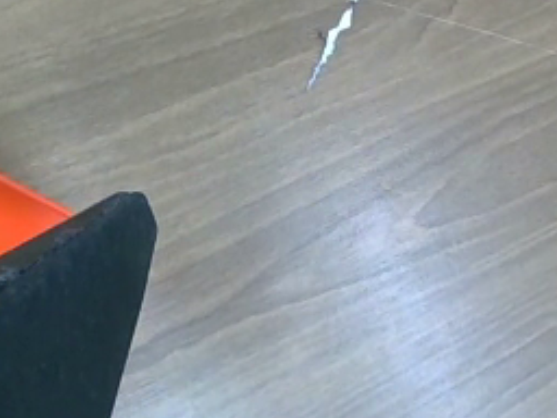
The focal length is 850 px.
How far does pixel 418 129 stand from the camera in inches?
14.38

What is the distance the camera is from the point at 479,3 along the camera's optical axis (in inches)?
14.89

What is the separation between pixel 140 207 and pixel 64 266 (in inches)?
1.40

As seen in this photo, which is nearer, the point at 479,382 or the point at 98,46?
the point at 98,46

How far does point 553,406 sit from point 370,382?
0.09m

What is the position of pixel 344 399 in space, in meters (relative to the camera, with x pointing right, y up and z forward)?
(0.027, -0.075, 0.349)

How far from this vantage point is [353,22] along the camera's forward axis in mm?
362

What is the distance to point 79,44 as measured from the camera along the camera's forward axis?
332 millimetres

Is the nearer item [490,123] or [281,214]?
[281,214]

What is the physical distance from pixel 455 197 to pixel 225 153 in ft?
0.34

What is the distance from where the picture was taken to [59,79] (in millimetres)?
329

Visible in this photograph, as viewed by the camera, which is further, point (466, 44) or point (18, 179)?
point (466, 44)

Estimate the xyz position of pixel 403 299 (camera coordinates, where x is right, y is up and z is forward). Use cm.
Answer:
(5.3, -3.7, 35.8)

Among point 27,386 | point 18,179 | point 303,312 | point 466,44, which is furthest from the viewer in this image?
point 466,44

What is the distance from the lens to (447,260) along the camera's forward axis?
14.36 inches

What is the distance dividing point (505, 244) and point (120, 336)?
10.30 inches

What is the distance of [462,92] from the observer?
0.37 meters

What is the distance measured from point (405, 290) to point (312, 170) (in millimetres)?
64

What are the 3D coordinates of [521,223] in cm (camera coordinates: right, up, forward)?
(10.9, -0.7, 37.5)

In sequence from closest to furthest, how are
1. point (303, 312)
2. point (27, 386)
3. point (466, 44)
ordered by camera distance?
point (27, 386) < point (303, 312) < point (466, 44)

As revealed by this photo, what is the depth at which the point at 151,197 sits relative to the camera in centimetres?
33.5

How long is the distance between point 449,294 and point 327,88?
10.2 centimetres

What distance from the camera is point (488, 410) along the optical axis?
0.36 meters
